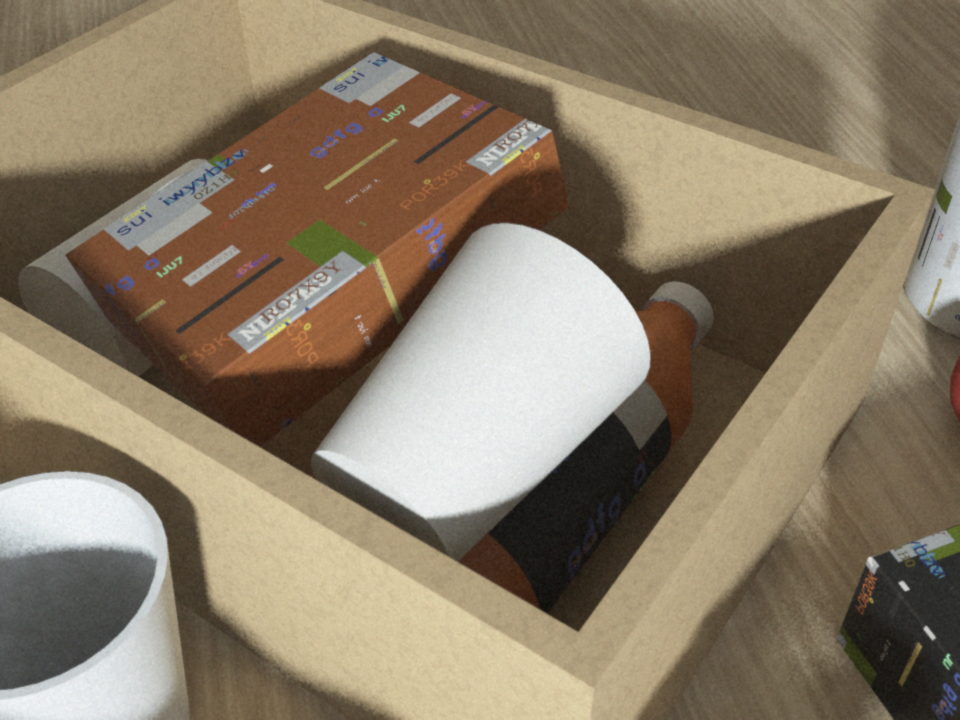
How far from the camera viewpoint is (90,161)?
0.548 metres

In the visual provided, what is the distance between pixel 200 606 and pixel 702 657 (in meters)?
0.193

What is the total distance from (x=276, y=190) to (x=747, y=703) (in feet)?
0.881

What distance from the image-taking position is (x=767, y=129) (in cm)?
67.9

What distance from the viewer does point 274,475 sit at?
1.079ft

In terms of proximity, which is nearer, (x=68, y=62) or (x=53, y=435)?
(x=53, y=435)

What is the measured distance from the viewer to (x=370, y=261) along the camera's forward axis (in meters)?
0.396

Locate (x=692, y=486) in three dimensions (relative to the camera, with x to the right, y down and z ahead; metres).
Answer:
(0.063, 0.037, 0.324)

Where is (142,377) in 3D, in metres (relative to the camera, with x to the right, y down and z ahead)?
(-0.162, 0.008, 0.526)

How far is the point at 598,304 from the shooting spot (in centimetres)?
35.3

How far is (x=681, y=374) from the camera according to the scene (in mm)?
445

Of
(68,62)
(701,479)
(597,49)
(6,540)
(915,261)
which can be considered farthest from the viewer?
(597,49)

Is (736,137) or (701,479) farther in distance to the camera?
(736,137)

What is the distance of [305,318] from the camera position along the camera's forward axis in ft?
1.271

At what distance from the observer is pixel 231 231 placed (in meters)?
0.430

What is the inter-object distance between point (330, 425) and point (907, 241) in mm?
258

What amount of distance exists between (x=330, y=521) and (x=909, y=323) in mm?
355
